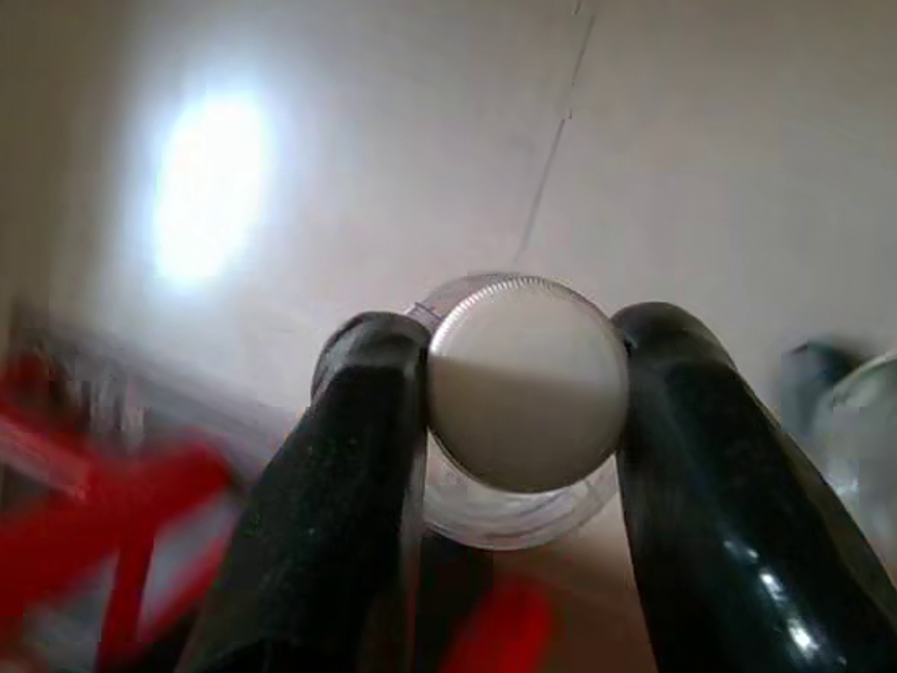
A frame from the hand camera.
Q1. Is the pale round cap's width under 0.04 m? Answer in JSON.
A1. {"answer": true}

